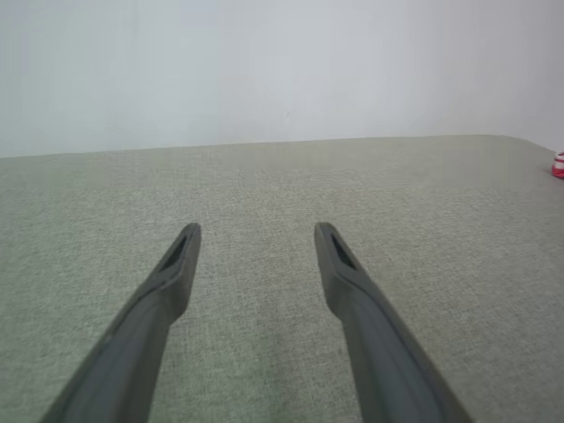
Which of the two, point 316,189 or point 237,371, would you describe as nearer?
point 237,371

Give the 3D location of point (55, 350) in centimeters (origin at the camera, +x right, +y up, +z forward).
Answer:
(-11.0, -6.8, 12.2)

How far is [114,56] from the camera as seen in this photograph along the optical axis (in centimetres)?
40.7

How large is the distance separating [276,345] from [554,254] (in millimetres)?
243

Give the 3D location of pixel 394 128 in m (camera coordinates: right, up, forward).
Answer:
(0.237, 0.176, 0.629)

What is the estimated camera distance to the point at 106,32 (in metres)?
0.390

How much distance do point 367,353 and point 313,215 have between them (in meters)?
0.174

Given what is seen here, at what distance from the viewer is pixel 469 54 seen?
0.598 m

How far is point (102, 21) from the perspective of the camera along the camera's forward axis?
383 millimetres

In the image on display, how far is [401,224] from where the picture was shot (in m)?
0.241

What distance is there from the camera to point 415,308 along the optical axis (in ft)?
0.574

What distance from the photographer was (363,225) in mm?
233

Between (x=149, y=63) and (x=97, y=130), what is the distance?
0.140 m

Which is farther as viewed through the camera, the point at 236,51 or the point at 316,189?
the point at 236,51

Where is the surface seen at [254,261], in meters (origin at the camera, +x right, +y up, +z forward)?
(-0.019, -0.033, 0.186)

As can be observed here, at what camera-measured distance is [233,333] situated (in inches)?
5.67

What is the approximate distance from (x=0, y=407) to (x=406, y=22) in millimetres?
690

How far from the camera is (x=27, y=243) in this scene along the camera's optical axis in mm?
172

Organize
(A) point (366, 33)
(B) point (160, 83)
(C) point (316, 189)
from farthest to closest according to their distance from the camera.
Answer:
(A) point (366, 33)
(B) point (160, 83)
(C) point (316, 189)

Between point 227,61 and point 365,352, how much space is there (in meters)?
0.498

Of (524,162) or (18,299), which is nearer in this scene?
(18,299)

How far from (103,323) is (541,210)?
0.385 m

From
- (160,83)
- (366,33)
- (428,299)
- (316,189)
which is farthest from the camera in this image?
(366,33)
